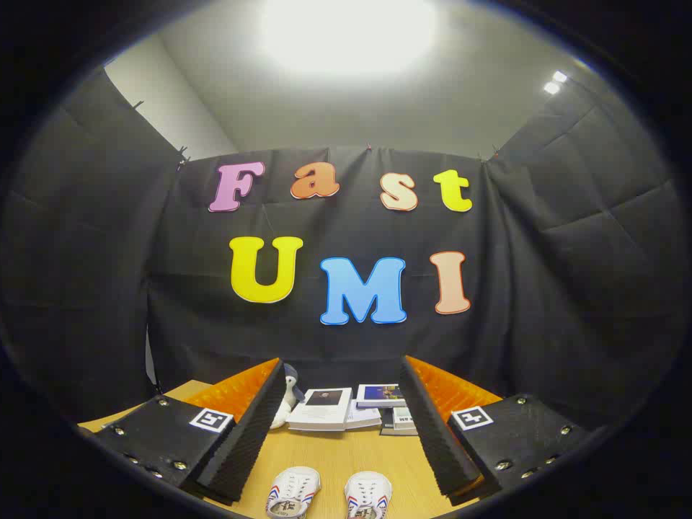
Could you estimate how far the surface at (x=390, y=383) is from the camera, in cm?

89.0 cm

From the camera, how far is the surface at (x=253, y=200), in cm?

115.5 cm

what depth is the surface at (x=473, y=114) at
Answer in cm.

183.8 cm

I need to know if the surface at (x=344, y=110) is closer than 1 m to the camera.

nope

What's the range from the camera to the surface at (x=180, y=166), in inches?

47.9 in

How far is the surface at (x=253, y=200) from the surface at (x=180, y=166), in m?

0.753 m

